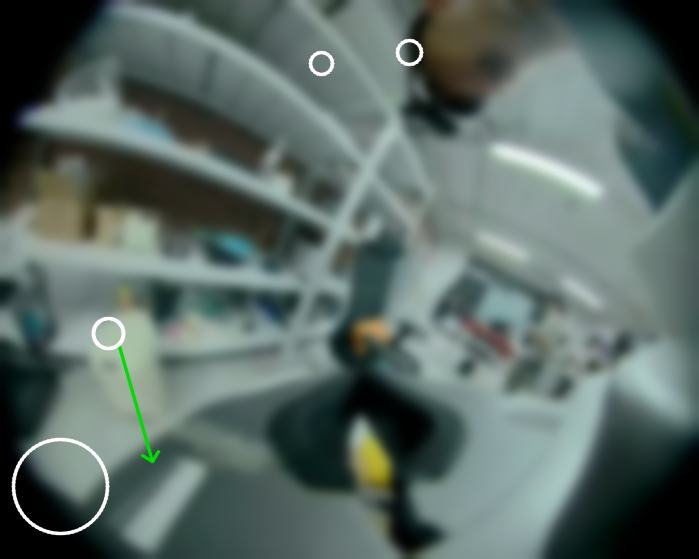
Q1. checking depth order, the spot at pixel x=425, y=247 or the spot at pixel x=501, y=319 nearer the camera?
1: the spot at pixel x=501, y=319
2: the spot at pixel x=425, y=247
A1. 2: the spot at pixel x=425, y=247

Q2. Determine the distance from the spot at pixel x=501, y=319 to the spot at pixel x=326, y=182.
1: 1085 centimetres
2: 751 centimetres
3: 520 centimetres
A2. 3: 520 centimetres

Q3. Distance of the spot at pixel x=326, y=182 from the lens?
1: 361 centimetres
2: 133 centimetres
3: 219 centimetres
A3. 2: 133 centimetres

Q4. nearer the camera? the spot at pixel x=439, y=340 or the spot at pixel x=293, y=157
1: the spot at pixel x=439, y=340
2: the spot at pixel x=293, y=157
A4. 2: the spot at pixel x=293, y=157

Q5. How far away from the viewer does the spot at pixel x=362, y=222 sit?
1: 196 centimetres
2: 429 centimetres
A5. 1: 196 centimetres

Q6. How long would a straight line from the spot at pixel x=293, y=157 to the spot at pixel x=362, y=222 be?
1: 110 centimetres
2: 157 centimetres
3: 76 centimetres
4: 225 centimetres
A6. 1: 110 centimetres

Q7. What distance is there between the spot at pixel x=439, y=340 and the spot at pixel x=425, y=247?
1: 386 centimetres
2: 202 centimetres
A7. 2: 202 centimetres

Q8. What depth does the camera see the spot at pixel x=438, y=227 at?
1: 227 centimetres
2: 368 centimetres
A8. 2: 368 centimetres

